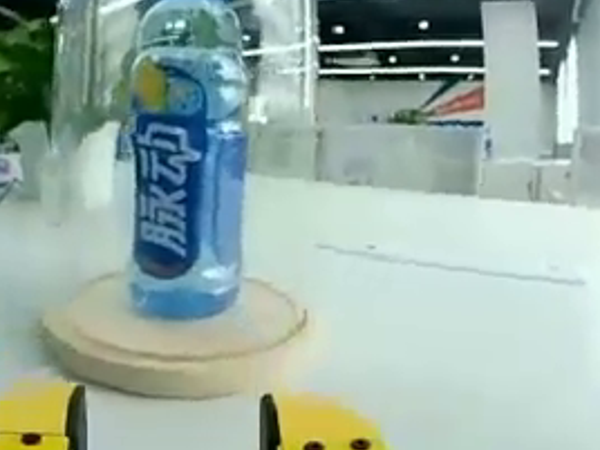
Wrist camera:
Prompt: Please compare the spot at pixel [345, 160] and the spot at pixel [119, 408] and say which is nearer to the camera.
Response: the spot at pixel [119, 408]

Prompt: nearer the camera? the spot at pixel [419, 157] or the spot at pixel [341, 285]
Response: the spot at pixel [341, 285]

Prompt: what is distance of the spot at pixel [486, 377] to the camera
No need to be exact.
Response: around 24 cm

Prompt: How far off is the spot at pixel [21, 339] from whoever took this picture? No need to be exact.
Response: around 23 cm

